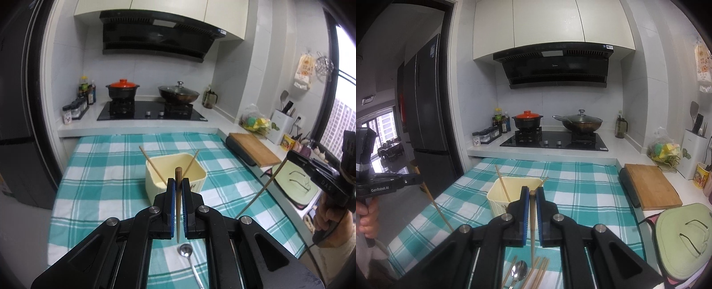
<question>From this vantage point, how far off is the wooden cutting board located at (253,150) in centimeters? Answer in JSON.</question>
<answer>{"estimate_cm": 65.3}</answer>
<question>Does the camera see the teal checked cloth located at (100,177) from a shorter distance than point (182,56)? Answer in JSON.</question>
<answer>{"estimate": true}</answer>
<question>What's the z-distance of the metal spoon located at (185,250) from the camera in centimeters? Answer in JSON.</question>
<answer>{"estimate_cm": 27.4}</answer>
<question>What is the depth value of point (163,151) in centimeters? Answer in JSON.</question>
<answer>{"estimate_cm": 65.7}</answer>
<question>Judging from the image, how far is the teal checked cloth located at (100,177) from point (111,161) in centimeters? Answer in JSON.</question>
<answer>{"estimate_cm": 10.3}</answer>
